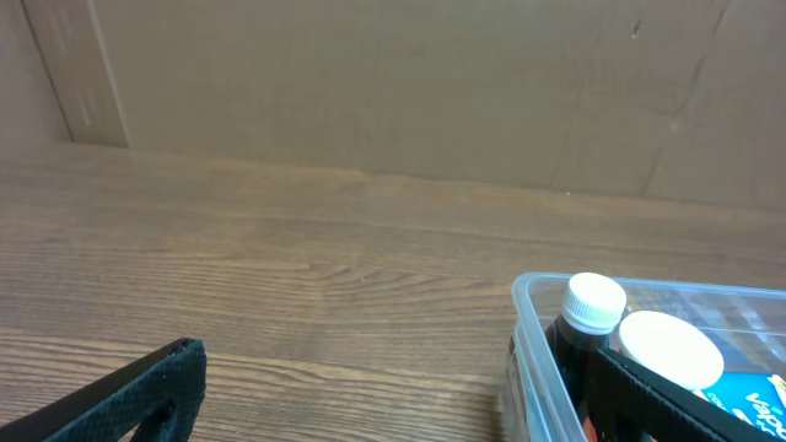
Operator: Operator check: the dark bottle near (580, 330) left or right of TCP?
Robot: Easy: right.
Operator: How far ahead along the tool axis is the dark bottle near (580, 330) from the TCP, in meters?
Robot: About 0.097 m, forward only.
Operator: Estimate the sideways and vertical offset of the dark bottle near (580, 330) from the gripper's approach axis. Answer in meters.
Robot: You'd move 0.101 m to the right and 0.075 m down.
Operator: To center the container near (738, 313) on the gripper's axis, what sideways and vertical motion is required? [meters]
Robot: The alignment correction needed for the container near (738, 313) in the gripper frame is 0.225 m to the right and 0.095 m down.
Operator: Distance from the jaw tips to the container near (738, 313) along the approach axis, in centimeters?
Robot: 13.5 cm from the fingertips.
